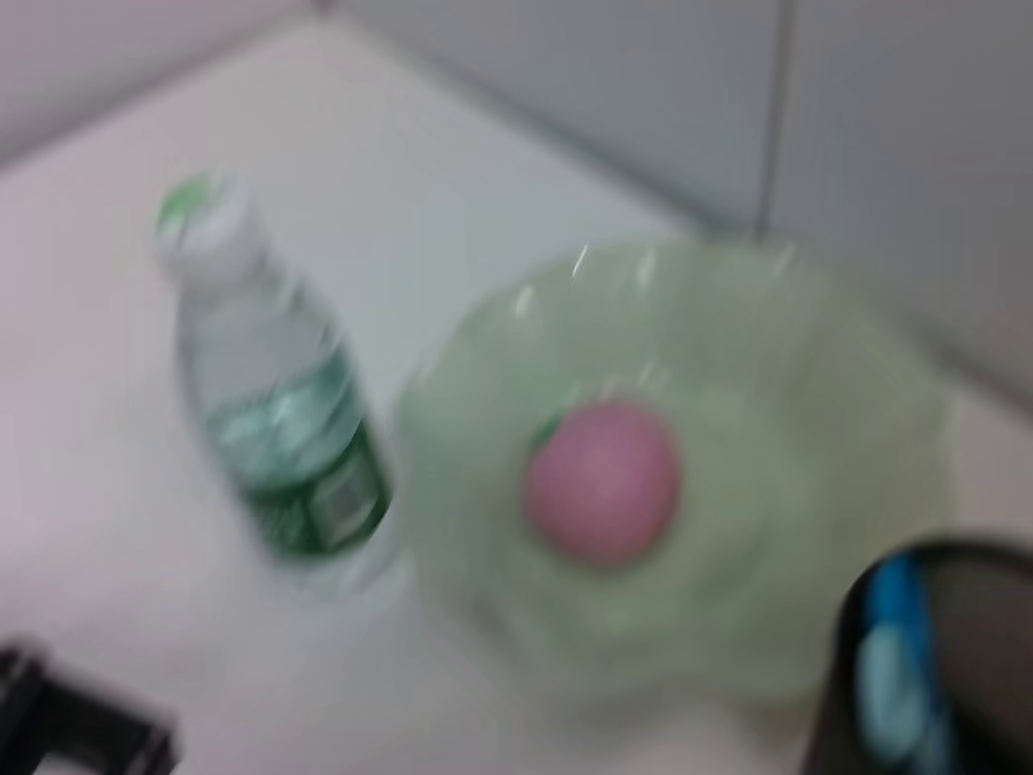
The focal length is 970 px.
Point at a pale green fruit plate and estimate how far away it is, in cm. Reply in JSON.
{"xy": [804, 407], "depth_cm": 42.8}
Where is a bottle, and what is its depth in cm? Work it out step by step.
Location: (275, 399)
Edges: (187, 404), (337, 333)
Span in the image = √((337 − 187)² + (404 − 333)²) = 166 px
Actual span ≈ 5.7 cm
Distance from the camera = focal length × actual span ÷ span in the image = 970 × 5.7 ÷ 166 = 33.3 cm
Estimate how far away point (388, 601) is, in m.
0.41
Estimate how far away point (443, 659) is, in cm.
39.2
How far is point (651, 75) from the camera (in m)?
0.52
